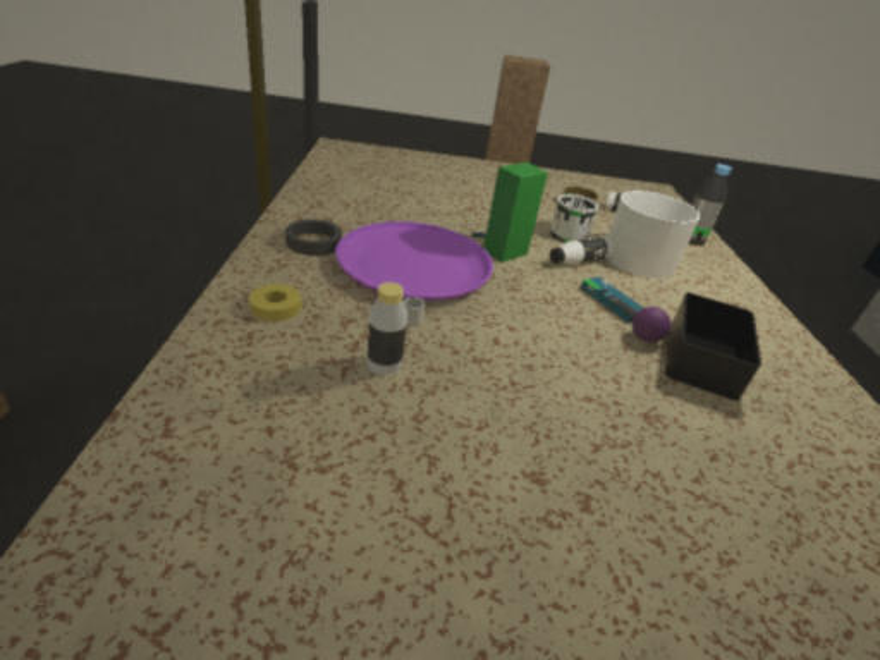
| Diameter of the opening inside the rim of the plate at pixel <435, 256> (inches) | 10 inches |
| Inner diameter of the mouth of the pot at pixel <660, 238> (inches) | 6 inches |
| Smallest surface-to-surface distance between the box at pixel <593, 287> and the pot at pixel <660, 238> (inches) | 4 inches |
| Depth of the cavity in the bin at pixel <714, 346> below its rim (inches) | 2 inches |
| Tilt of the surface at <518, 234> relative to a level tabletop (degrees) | 90 deg |
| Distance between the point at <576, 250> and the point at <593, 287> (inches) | 4 inches |
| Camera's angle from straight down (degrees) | 55 deg |
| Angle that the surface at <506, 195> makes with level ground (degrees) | 90 deg |
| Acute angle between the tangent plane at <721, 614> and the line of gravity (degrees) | 90 deg |
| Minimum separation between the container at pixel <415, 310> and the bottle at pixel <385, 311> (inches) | 3 inches |
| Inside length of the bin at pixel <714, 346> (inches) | 6 inches |
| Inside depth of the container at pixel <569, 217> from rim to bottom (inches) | 3 inches |
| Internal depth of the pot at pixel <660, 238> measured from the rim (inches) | 4 inches |
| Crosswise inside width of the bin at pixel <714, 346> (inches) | 4 inches |
